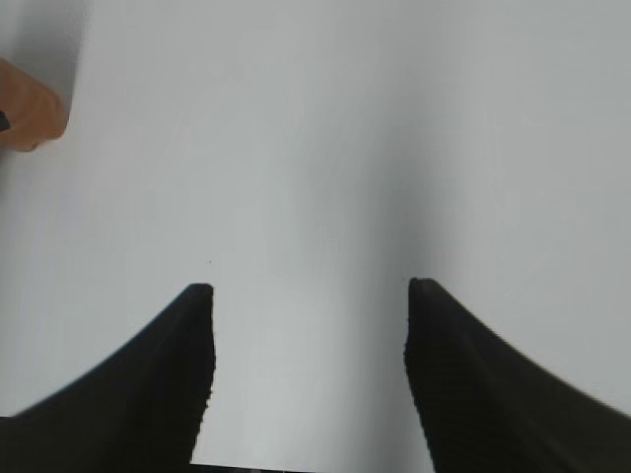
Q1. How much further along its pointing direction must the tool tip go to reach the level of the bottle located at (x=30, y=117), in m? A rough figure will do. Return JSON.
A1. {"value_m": 0.29}

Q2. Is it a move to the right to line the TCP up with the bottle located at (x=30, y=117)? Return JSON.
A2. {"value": false}

